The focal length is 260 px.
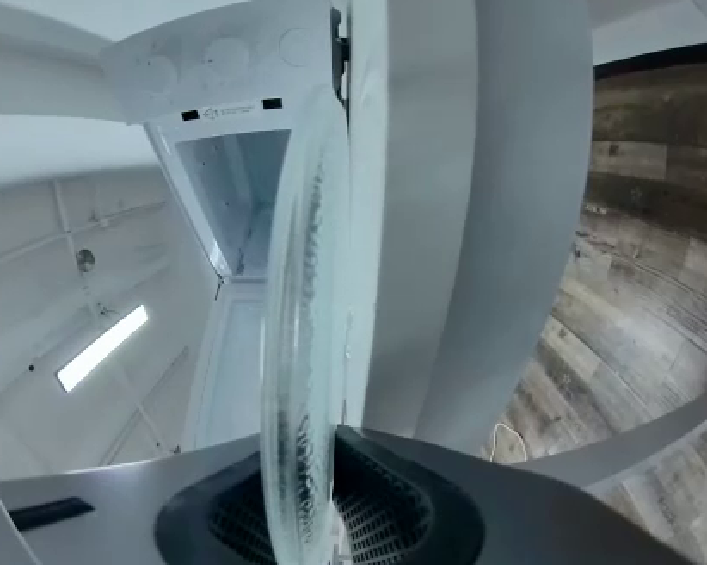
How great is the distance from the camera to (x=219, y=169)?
441mm

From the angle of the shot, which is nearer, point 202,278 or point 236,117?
point 236,117

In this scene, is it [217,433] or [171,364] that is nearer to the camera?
[217,433]

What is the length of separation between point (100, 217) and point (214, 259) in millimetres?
2609

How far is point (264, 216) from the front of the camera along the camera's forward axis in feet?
2.052

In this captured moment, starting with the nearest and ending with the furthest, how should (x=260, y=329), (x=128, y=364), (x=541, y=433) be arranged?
(x=260, y=329) → (x=541, y=433) → (x=128, y=364)

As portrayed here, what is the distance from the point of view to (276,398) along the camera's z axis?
6.4 centimetres

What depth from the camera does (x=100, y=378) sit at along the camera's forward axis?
1984 mm

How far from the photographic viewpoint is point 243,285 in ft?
1.623

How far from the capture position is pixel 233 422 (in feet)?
1.164

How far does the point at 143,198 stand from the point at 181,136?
10.564 feet

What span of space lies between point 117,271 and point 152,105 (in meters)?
3.145

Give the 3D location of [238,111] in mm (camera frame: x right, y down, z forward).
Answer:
(-128, -199, 255)

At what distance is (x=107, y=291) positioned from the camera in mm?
2097

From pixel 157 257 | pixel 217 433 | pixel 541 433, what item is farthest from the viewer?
pixel 157 257

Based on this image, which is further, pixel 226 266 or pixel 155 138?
pixel 226 266

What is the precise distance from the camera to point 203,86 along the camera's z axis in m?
0.206

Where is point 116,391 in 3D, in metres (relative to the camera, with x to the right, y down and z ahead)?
(-2.792, 1.259, 2.204)

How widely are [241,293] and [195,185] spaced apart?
0.226m

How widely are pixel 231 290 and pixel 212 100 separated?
35.0 cm

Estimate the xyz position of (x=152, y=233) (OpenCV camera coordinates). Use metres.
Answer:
(-2.609, -0.686, 2.832)

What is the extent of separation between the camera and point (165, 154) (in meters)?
0.281

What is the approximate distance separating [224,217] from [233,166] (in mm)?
138
